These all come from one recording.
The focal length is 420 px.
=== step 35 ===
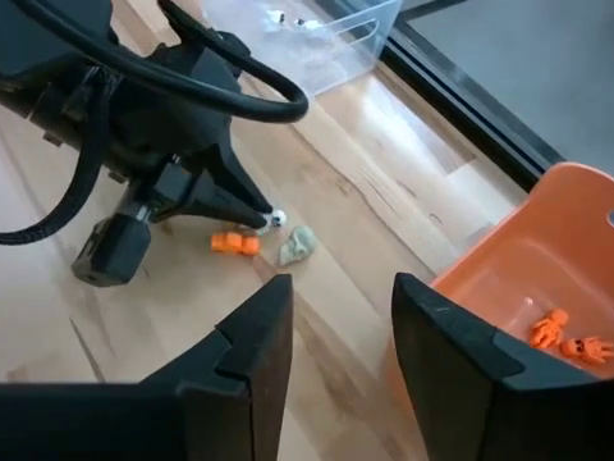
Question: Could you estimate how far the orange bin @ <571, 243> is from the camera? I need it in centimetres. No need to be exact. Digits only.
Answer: 31

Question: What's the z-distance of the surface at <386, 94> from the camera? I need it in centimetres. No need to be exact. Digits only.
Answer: 41

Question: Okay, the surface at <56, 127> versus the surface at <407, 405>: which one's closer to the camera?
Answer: surface at <56, 127>

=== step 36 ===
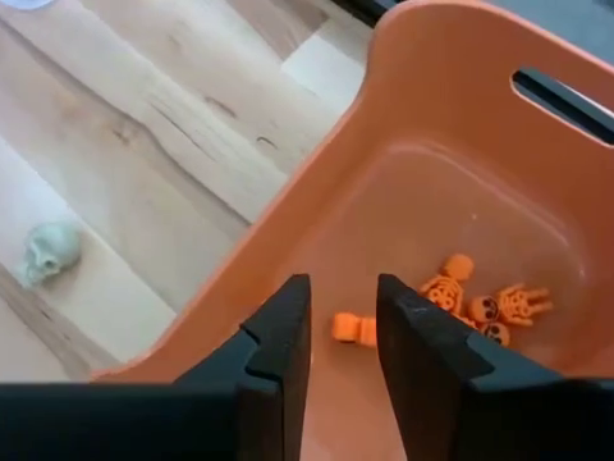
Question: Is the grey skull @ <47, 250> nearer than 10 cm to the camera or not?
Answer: no

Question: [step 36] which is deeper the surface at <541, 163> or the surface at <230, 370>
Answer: surface at <541, 163>

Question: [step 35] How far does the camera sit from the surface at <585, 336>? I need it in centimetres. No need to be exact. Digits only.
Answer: 29

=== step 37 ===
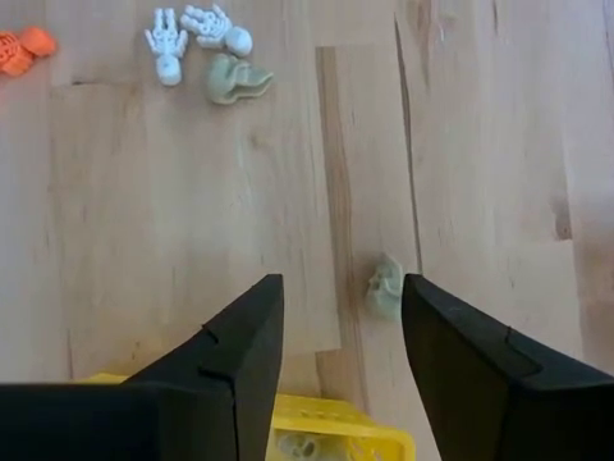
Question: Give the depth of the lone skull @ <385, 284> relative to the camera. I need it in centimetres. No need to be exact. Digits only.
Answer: 21

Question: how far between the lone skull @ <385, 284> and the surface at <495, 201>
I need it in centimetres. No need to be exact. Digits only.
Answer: 7

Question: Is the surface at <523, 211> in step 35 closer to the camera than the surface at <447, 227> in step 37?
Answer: no

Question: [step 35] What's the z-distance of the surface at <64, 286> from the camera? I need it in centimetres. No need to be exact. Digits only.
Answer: 29

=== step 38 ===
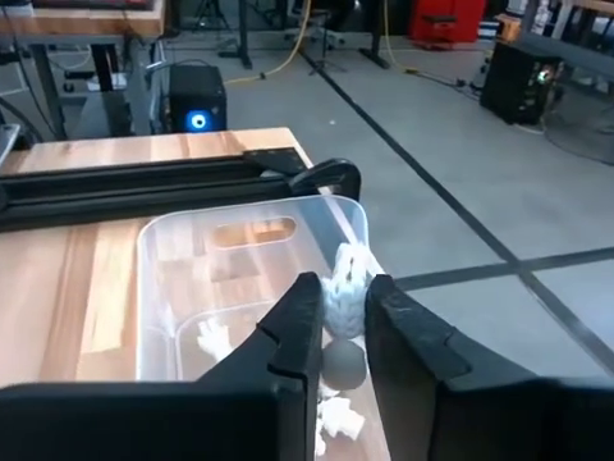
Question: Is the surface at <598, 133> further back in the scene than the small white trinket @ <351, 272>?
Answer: yes

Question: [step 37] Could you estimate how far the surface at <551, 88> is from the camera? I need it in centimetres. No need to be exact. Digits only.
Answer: 22

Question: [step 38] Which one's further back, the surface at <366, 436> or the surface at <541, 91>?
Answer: surface at <541, 91>

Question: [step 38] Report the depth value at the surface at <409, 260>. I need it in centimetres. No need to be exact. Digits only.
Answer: 173

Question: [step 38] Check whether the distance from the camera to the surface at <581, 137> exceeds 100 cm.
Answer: yes

